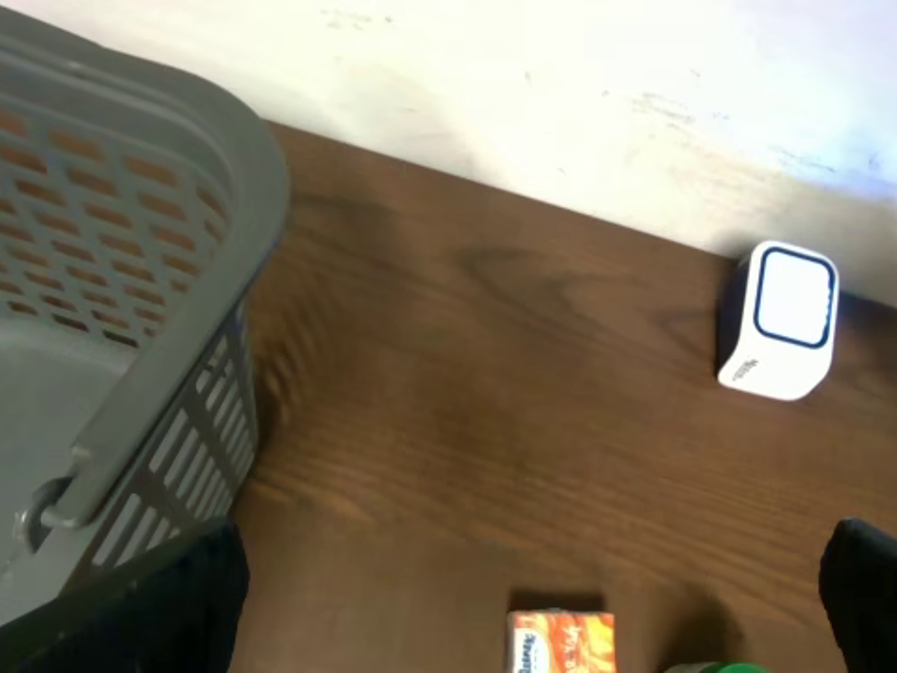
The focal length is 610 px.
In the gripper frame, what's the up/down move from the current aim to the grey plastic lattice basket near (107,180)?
1.1 centimetres up
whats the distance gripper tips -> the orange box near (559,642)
around 35.2 centimetres
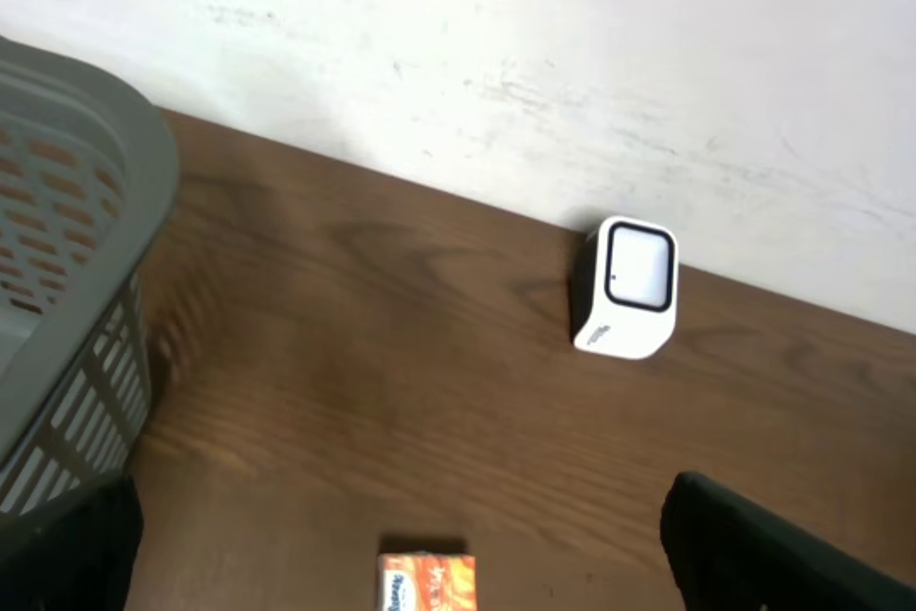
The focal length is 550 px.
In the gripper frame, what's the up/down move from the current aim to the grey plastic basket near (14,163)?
0.3 centimetres up
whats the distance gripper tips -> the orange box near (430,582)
around 35.5 centimetres
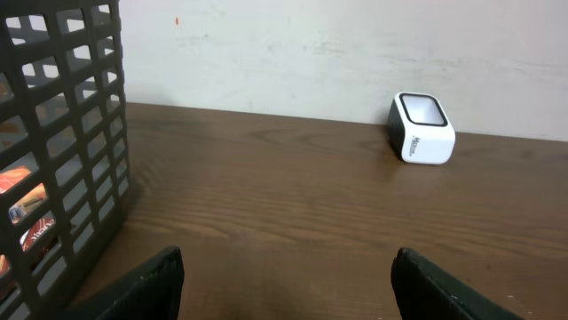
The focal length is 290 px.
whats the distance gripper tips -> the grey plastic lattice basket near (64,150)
around 18.3 centimetres
